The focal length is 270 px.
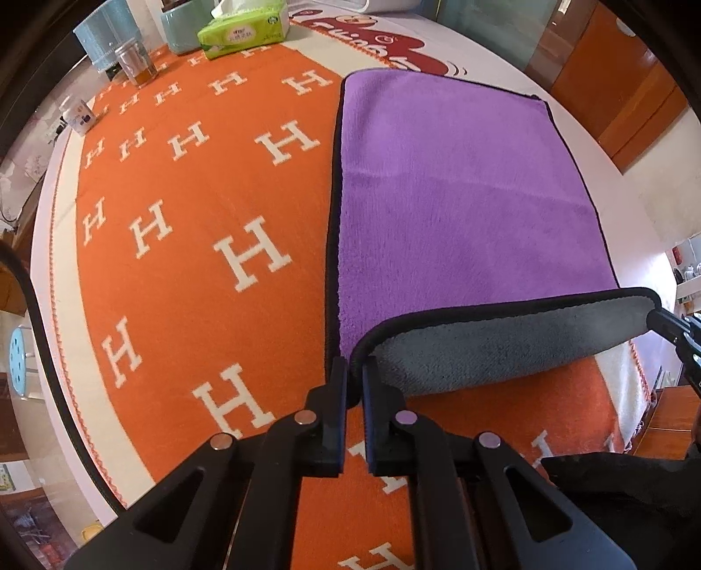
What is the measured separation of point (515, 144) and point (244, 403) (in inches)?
13.19

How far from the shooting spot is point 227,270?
0.180m

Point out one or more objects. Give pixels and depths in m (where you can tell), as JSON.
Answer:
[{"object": "glass jar", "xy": [133, 64]}, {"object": "blue container", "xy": [101, 38]}, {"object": "purple towel", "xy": [460, 192], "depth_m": 0.188}, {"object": "green tissue pack", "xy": [240, 32]}]

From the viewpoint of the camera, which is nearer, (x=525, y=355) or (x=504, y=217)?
(x=525, y=355)

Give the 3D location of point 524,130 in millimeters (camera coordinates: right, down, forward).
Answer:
(199, -189, 213)

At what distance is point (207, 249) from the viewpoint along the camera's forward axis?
7.25 inches

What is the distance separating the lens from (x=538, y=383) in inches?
6.33

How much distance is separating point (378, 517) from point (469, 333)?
14.2cm

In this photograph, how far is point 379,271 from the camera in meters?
0.173

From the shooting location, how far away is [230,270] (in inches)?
7.10

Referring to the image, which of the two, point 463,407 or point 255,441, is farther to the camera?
point 463,407

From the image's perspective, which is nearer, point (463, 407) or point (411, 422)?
point (411, 422)

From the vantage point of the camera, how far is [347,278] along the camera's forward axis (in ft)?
0.566

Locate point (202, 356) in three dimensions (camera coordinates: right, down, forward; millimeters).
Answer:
(-103, 41, 167)

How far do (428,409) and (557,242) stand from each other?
0.180 metres

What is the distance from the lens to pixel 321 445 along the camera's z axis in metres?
0.068

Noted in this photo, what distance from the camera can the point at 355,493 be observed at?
146 mm

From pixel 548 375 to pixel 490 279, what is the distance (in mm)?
94
